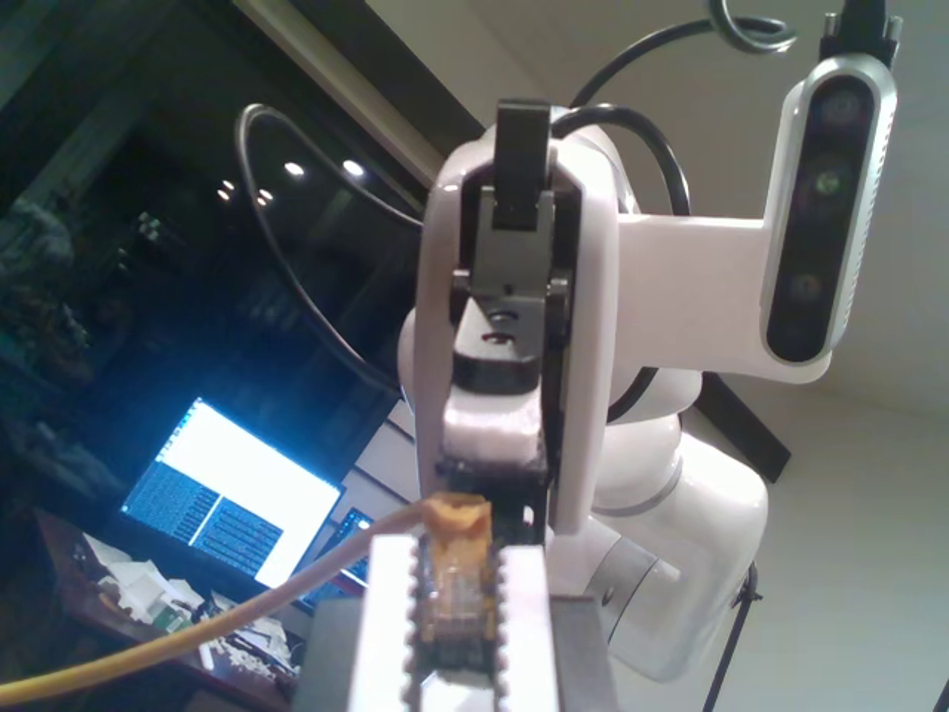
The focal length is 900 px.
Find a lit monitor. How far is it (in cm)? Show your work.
Position in the image: (223, 512)
Edge pixels: (159, 454), (307, 547)
Span in the image = √((307 - 159)² + (547 - 454)²) = 175 px
Real span ≈ 42.1 cm
Depth = focal length × real span / span in the image = 900 × 42.1 / 175 = 216.5 cm
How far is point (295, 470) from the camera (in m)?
2.23
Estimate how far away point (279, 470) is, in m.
2.21
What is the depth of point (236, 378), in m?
2.43
